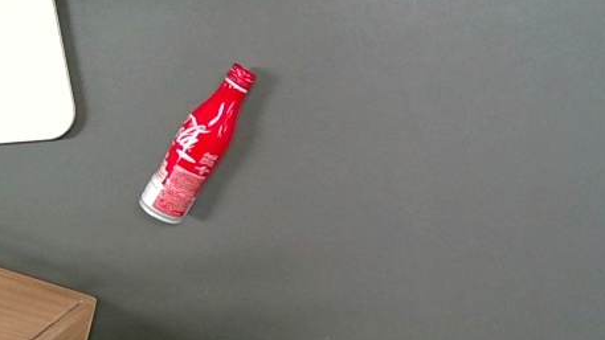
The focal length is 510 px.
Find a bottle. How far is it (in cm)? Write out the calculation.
Pixel: (204, 138)
Edge pixels: (155, 218), (244, 69)
Span in pixels = √((244 − 155)² + (218 − 69)²) = 174 px
True span ≈ 18.7 cm
Distance from the camera = focal length × true span ÷ span in pixels = 510 × 18.7 ÷ 174 = 54.8 cm
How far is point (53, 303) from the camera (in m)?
0.564
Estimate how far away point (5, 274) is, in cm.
58.8
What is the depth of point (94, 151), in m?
0.581
